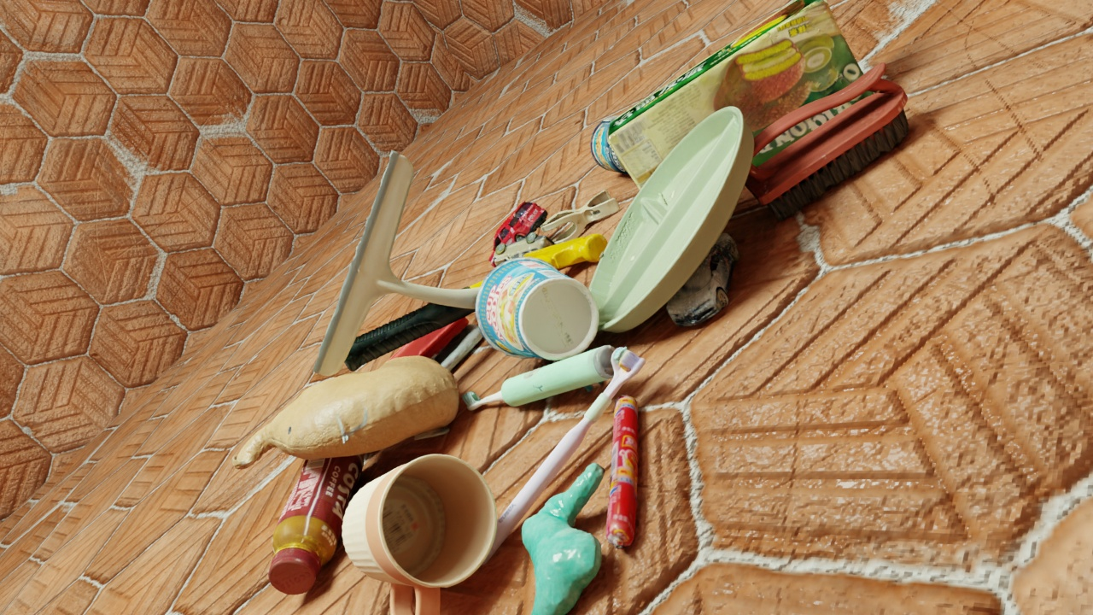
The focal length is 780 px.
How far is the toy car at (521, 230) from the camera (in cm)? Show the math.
Edges: (491, 265), (551, 241)
Actual size: about 8.5 cm
Size in the image = sqrt((551 - 491)^2 + (265 - 241)^2) = 65 px
Depth = focal length * actual size / size in the image = 780 * 8.5 / 65 = 102.0 cm
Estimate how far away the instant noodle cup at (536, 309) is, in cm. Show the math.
Edges: (474, 309), (597, 309)
Actual size: about 11.0 cm
Size in the image = 597 - 474 = 123 px
Depth = focal length * actual size / size in the image = 780 * 11.0 / 123 = 69.8 cm
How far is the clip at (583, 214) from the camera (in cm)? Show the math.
Edges: (540, 234), (615, 199)
Actual size: about 10.4 cm
Size in the image = sqrt((615 - 540)^2 + (234 - 199)^2) = 83 px
Depth = focal length * actual size / size in the image = 780 * 10.4 / 83 = 97.7 cm
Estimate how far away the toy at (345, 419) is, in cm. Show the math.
Edges: (232, 460), (459, 393)
Actual size: about 22.9 cm
Size in the image = sqrt((459 - 232)^2 + (460 - 393)^2) = 237 px
Depth = focal length * actual size / size in the image = 780 * 22.9 / 237 = 75.4 cm
